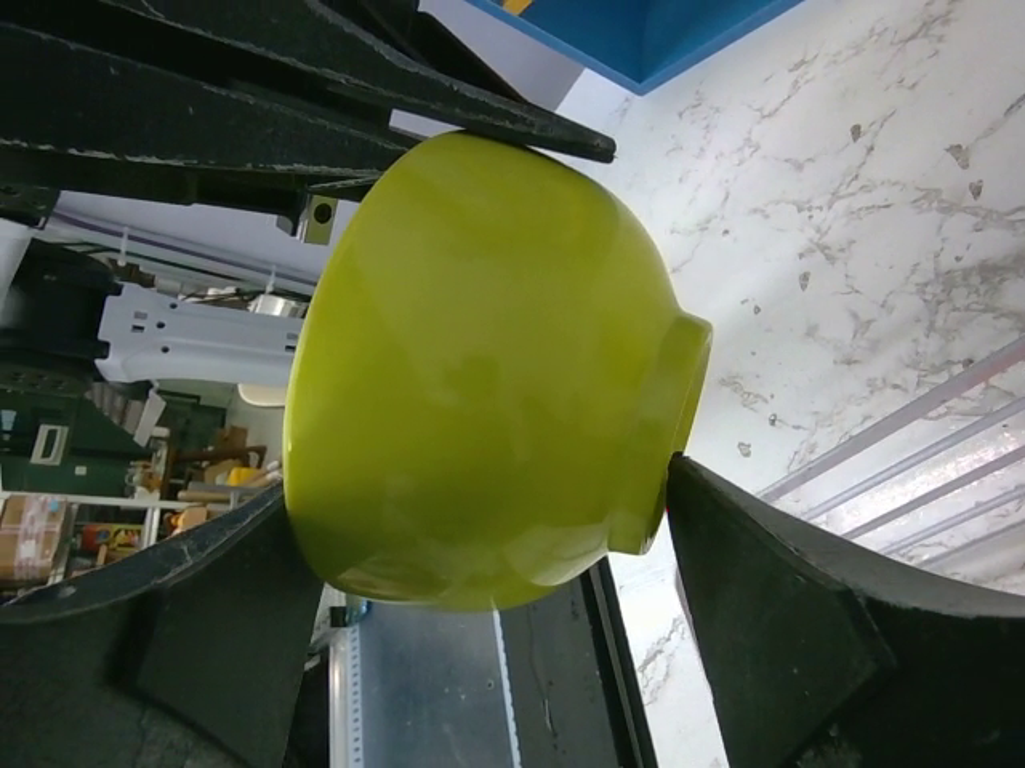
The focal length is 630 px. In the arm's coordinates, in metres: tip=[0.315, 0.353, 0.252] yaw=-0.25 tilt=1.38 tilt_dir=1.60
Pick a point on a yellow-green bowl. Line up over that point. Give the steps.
Yellow-green bowl: at (500, 368)
Going straight down, the gripper lands at: (947, 538)
Gap right in the picture ≈ 0.046 m (measured parallel to the ground, though from here the point appears left of the landing spot)
Gap up in the picture ≈ 0.003 m
Picture right, in the arm's axes = (cos(yaw), sin(yaw)) = (cos(-0.25), sin(-0.25)) = (0.969, -0.247)
Picture up, in the arm's axes = (-sin(yaw), cos(yaw)) = (0.247, 0.969)
Move = gap right * picture right + gap up * picture up = 0.046 * (0.969, -0.247) + 0.003 * (0.247, 0.969) = (0.045, -0.008) m
New position = tip + move = (0.315, 0.353) + (0.045, -0.008) = (0.360, 0.345) m
Distance to move = sqrt(0.045^2 + (-0.008)^2) = 0.046 m
Lined up to begin with (within 0.02 m)? 0.046 >= 0.02, so no
